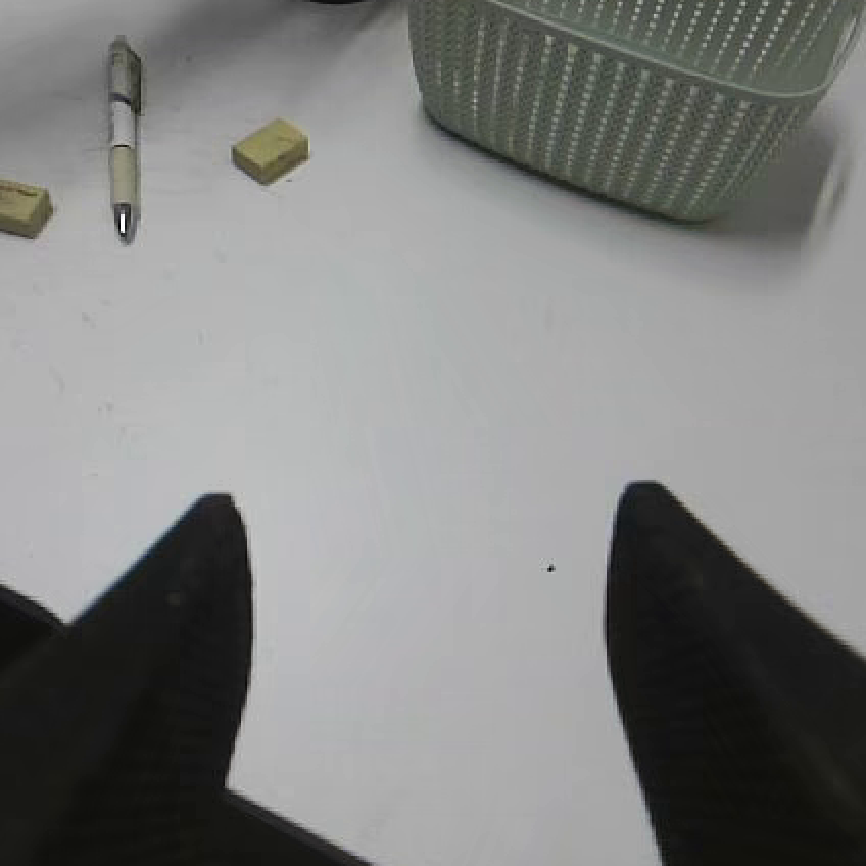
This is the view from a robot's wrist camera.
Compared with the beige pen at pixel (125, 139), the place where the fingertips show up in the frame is lower.
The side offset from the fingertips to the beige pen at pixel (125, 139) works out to 139 mm to the left.
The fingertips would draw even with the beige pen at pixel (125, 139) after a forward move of 379 mm.
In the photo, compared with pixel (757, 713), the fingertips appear higher.
